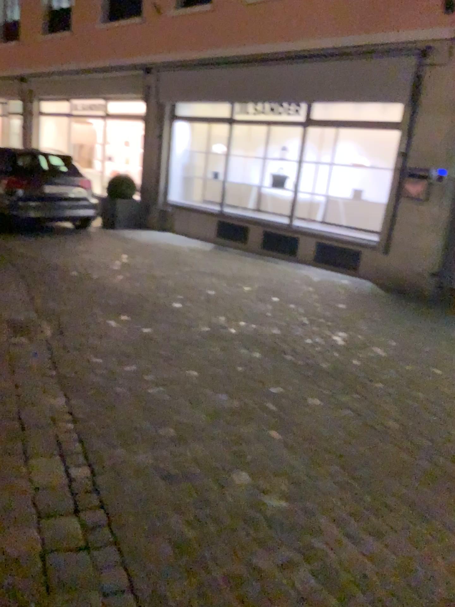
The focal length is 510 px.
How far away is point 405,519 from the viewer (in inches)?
83.6

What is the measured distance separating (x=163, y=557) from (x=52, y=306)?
3293 millimetres

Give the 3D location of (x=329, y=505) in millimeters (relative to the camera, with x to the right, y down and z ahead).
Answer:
(441, 892, 2178)

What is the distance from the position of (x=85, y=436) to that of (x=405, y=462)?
1622 millimetres

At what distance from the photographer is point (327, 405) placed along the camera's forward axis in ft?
10.4

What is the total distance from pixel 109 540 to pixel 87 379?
1.48 m

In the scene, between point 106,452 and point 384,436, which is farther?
point 384,436

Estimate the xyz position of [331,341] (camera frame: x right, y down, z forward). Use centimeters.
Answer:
(91, 39, 439)

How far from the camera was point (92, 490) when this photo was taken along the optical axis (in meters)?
2.16

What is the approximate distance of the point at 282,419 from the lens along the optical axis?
2.93 m

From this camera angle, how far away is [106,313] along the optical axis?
15.2 ft

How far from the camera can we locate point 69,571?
173 cm

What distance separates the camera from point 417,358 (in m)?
4.16

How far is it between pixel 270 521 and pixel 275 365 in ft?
5.79

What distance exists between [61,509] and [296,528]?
937 mm

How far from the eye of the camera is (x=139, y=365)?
3.56m

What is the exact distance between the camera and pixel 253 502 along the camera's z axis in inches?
85.3

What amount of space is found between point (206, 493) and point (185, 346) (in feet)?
6.13

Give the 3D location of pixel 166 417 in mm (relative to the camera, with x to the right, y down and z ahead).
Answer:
(-340, 673, 2840)
